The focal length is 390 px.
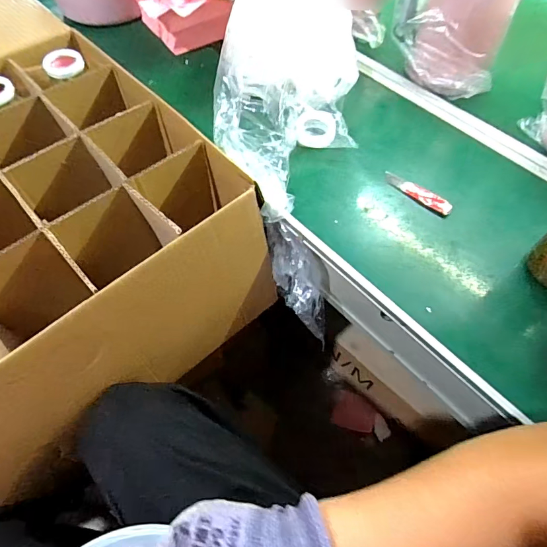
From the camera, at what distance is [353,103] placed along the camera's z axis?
32.56 inches

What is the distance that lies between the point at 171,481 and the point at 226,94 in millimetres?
500

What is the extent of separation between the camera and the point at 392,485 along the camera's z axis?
0.801 ft

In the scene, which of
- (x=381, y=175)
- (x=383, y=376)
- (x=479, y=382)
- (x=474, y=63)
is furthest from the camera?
(x=383, y=376)

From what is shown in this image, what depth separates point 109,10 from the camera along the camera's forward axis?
0.769 m

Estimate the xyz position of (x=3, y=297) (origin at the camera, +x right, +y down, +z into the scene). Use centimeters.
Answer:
(-32.2, 2.9, 46.4)

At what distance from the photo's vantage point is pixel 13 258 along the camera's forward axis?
0.445 meters

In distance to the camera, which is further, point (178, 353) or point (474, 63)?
point (474, 63)

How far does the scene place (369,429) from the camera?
3.670 feet

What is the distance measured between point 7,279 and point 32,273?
26 mm

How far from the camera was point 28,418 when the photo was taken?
0.428m

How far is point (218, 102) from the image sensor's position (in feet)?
1.883

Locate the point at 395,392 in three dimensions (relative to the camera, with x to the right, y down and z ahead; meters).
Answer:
(0.315, 0.306, 1.006)

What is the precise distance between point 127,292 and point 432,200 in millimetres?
423

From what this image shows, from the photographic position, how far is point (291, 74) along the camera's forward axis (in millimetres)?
632

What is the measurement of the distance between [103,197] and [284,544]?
0.415 meters

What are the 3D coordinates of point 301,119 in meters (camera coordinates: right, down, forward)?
(0.044, -0.242, 0.610)

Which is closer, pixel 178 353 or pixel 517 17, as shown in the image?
pixel 178 353

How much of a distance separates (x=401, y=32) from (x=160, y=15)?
1.368ft

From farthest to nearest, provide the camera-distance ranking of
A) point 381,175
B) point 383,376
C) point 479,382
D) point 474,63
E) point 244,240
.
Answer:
point 383,376 > point 474,63 > point 381,175 > point 244,240 > point 479,382

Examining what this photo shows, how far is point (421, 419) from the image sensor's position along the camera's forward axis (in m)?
0.975

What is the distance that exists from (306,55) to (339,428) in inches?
39.43
